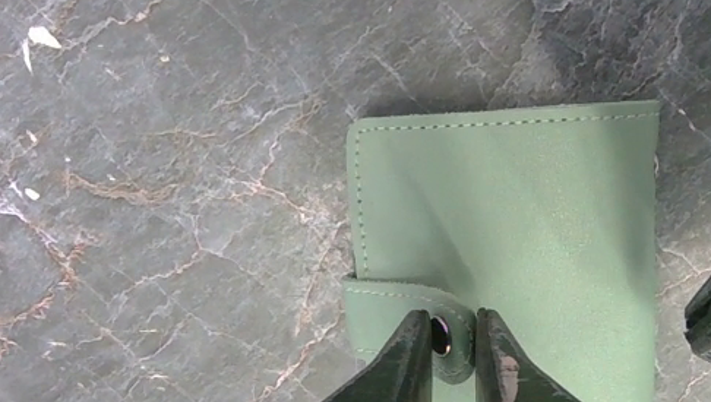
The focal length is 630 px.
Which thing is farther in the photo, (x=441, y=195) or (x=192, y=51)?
(x=192, y=51)

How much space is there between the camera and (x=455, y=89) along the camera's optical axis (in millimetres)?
163

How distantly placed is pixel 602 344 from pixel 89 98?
14.8 cm

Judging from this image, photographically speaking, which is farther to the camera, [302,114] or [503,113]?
[302,114]

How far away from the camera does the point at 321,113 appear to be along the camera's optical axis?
6.74 inches

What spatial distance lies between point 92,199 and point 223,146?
0.04 metres

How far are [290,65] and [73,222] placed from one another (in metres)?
0.08

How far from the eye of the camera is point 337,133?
0.17 meters

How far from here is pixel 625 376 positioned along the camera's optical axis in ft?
0.50

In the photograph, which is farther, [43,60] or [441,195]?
[43,60]

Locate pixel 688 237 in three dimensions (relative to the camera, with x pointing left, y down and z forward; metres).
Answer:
(-0.090, 0.010, 0.160)

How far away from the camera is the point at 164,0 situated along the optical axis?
0.566ft

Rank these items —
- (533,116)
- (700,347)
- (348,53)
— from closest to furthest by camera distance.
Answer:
1. (700,347)
2. (533,116)
3. (348,53)

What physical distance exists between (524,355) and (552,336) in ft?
0.17

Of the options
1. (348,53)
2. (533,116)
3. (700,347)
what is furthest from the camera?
(348,53)

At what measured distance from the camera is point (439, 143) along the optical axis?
0.502 feet

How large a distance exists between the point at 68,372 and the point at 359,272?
0.317 ft

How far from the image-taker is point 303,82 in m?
0.17

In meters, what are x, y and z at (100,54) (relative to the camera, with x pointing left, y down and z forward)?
(0.065, -0.037, 0.178)

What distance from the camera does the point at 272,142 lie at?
0.17 m

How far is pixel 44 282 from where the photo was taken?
0.641 feet

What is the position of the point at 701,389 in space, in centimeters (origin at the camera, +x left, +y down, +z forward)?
(-10.0, 5.5, 16.7)
